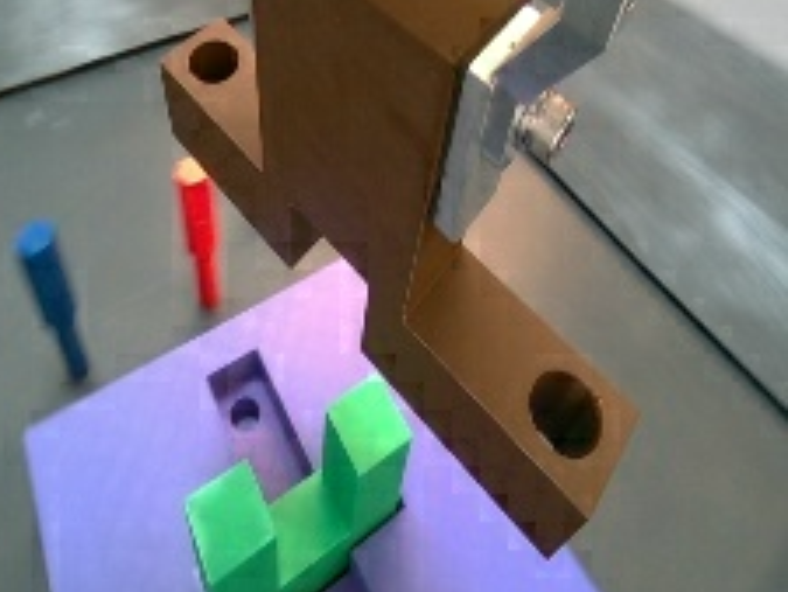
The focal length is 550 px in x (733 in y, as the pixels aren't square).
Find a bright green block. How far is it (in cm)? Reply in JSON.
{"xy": [365, 436], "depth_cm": 25.1}
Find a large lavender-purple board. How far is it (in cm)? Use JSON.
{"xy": [450, 576], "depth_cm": 27.0}
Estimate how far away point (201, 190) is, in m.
0.356
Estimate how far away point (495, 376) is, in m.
0.157
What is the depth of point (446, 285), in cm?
17.2
